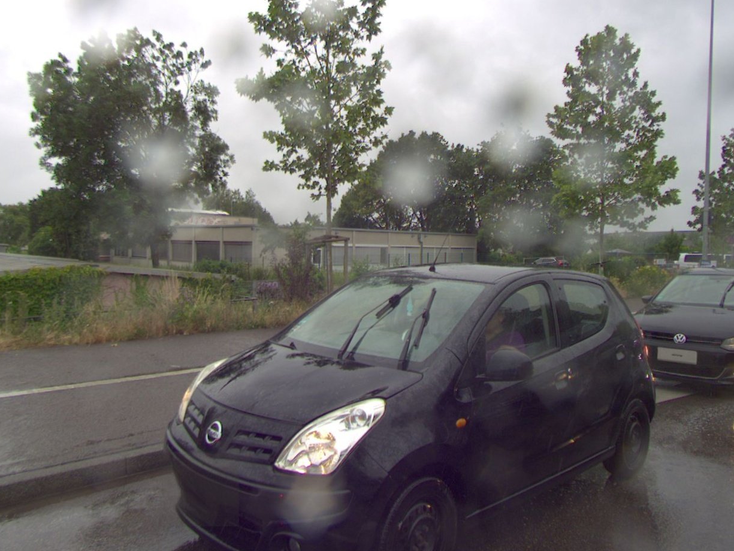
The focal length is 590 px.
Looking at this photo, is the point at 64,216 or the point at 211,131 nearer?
the point at 64,216

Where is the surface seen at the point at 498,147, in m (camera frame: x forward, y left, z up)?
(67.49, -14.54, 13.76)

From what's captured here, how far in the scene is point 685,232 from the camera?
71327 mm

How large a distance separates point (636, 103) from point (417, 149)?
177ft

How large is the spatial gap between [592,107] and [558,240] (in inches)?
1813

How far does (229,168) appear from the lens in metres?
36.5

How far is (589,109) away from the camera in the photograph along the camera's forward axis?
1983 centimetres

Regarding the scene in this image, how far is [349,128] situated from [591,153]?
12629 millimetres

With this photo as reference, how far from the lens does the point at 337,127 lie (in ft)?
41.7

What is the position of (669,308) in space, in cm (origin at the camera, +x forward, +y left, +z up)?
(744, -357, -36)

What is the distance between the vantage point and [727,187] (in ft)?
96.0

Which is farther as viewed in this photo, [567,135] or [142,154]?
[142,154]

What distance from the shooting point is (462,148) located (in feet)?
250

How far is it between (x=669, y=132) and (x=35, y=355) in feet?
66.0

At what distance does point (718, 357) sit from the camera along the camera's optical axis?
22.9ft

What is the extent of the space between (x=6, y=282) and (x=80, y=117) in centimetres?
1375

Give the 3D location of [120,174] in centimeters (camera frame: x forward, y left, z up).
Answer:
(3162, 1367, 536)

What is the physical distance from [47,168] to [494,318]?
114 ft

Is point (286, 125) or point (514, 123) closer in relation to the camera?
point (286, 125)

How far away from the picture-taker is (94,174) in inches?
1226

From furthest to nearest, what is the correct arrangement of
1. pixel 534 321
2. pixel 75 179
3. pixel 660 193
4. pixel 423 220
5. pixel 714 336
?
pixel 423 220 → pixel 75 179 → pixel 660 193 → pixel 714 336 → pixel 534 321

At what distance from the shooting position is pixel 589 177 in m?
19.7

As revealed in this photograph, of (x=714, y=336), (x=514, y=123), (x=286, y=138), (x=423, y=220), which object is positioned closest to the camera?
(x=714, y=336)
